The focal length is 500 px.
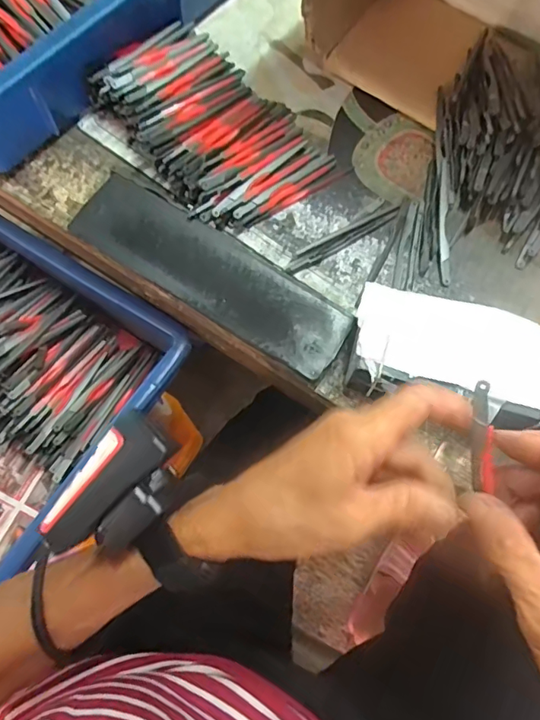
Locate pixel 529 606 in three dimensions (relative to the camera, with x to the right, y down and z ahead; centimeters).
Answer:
(10.3, 9.8, 20.0)

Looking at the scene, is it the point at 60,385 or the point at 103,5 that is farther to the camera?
the point at 60,385

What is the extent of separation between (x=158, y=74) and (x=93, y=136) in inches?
2.77

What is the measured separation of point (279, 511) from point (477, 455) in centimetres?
10.0

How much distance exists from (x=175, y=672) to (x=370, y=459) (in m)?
0.201

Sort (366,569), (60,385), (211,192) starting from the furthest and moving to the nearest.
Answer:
(366,569)
(60,385)
(211,192)

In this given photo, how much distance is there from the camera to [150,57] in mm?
393

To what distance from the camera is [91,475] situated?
0.231 m

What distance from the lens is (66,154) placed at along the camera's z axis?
1.302ft

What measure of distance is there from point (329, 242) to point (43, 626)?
11.87 inches

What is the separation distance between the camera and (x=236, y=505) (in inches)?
8.94

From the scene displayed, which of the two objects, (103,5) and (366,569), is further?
(366,569)

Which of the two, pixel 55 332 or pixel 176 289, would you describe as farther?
pixel 55 332

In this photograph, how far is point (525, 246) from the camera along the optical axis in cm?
38.1

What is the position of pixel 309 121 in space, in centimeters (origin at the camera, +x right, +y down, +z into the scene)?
(3.2, -19.7, 41.5)

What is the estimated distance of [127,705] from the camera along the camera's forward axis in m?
0.275

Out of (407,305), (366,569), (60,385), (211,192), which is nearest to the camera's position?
(407,305)

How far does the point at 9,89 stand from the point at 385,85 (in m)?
0.301

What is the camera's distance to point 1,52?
36.2 cm

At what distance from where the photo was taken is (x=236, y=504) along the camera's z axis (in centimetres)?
22.7

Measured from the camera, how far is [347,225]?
0.386 m

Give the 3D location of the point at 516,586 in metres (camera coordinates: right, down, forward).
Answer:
(0.102, 0.093, 0.207)

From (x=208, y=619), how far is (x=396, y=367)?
0.294m
